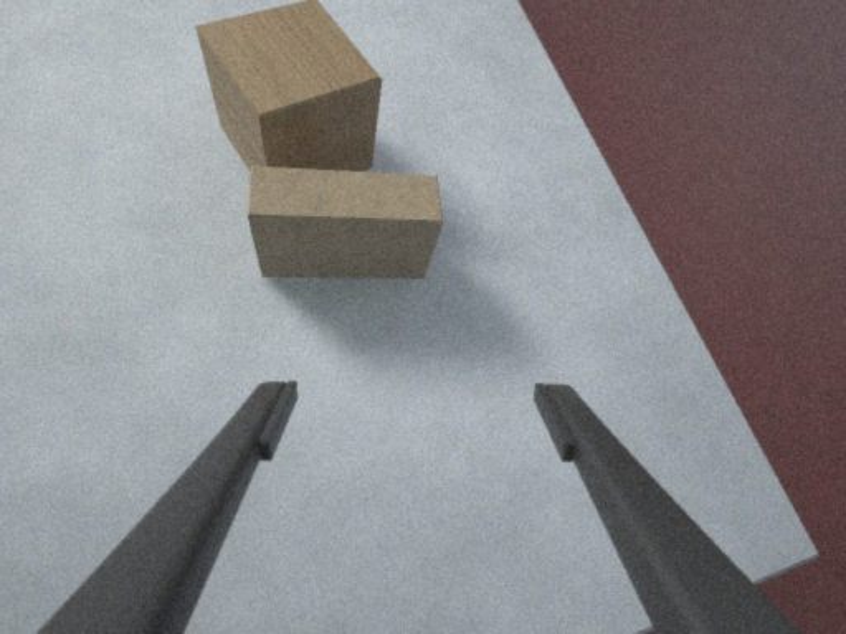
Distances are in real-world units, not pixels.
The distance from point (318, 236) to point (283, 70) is 7 centimetres.
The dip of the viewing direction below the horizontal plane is 63°.
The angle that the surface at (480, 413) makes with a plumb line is 90°.
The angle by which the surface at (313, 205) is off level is 0°.
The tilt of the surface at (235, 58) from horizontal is 0°.
